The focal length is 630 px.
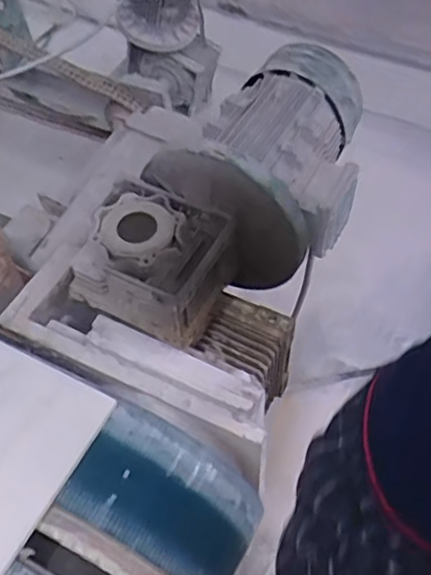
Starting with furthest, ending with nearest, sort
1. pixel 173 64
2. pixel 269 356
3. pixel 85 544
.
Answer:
pixel 173 64 → pixel 269 356 → pixel 85 544

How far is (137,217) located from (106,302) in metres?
0.095

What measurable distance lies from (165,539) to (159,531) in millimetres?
10

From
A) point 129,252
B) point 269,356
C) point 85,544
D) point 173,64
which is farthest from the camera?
point 173,64

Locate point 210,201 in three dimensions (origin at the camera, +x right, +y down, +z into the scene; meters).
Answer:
(-0.005, -0.085, 0.630)

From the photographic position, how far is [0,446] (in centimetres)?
57.9

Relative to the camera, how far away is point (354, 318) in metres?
1.520

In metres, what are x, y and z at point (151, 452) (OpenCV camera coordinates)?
(-0.060, 0.152, 0.581)

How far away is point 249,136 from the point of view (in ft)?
2.176

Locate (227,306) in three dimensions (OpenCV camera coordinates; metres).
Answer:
(0.014, 0.022, 0.730)

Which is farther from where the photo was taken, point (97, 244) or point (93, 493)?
point (97, 244)

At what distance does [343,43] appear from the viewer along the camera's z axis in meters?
2.109

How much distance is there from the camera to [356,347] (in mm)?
1489

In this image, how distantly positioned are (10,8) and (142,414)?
139.3 cm

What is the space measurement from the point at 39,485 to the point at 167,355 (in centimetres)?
17.9

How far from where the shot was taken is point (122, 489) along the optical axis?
562mm

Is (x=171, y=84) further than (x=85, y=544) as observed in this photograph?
Yes

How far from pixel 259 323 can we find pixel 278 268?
0.082 metres

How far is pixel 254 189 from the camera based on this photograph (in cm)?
60.0

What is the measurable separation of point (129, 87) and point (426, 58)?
3.122 feet

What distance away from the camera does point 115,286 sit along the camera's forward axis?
623 millimetres

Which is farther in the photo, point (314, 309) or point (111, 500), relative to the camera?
point (314, 309)

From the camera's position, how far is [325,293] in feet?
5.063
